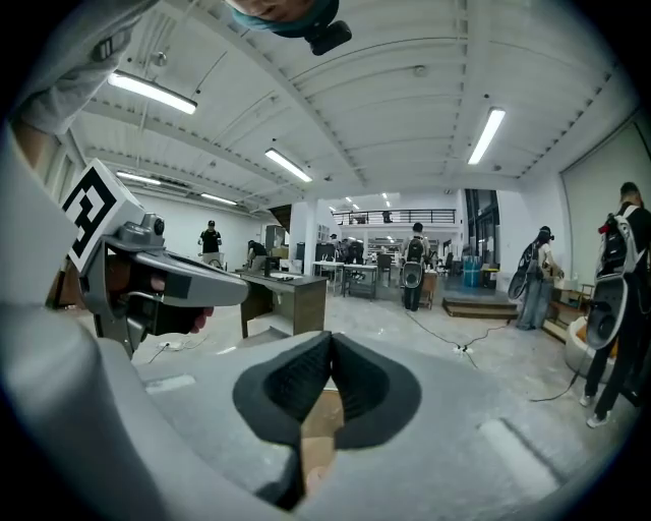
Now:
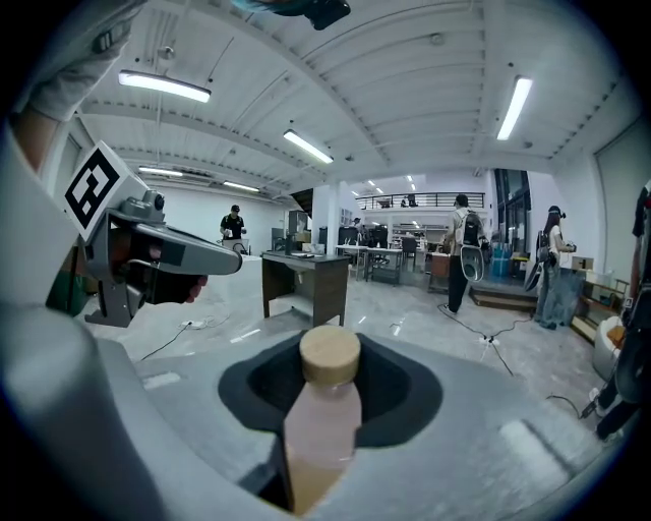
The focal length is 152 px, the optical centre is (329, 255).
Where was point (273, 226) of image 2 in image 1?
[249, 239]
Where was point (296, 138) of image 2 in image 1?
[277, 157]
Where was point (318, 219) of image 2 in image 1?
[296, 234]
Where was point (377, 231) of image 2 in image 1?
[354, 247]
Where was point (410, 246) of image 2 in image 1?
[385, 262]
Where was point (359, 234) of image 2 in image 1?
[336, 250]
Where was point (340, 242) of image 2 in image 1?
[317, 258]
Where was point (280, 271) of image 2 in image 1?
[259, 291]
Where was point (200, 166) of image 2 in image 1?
[179, 176]
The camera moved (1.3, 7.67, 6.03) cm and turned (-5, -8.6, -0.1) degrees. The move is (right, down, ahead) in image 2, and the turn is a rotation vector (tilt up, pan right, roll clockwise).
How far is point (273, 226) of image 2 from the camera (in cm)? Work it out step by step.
Same point in image 1: (249, 239)
Lens distortion: small
Without the rotation = (249, 239) rotated by (5, 8.6, 0.1) degrees = (275, 227)
Shift in x = 275 - 273 = 2 px, too small to triangulate
Depth by eye ~ 622.9 cm
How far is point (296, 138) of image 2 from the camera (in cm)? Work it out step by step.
Same point in image 1: (277, 157)
Lens distortion: too large to triangulate
Depth by eye ~ 212.6 cm
